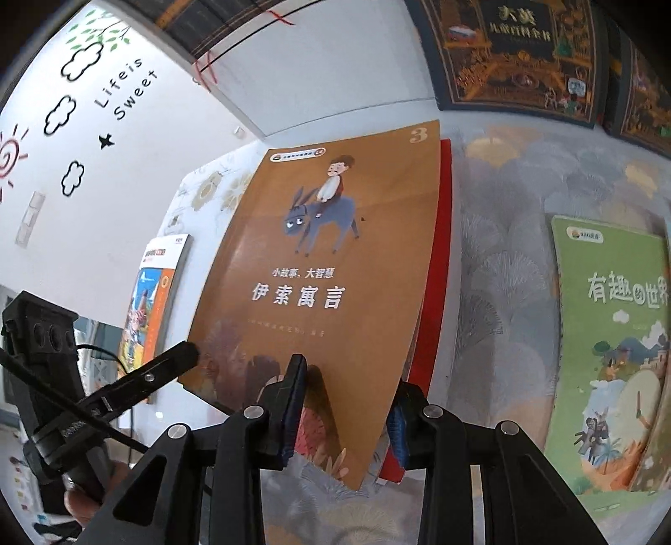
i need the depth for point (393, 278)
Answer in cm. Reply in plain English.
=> Measured from the camera, point (393, 278) is 12 cm away.
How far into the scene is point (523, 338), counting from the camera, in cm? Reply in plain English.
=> The camera sees point (523, 338) at a depth of 13 cm.
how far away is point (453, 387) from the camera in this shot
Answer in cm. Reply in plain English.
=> Along the camera's viewing axis, point (453, 387) is 14 cm out.
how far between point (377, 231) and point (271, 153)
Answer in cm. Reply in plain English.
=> The estimated distance from point (271, 153) to point (377, 231) is 15 cm.
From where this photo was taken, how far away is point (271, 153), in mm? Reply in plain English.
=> Measured from the camera, point (271, 153) is 211 mm away.
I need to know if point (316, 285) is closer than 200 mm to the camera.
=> Yes.
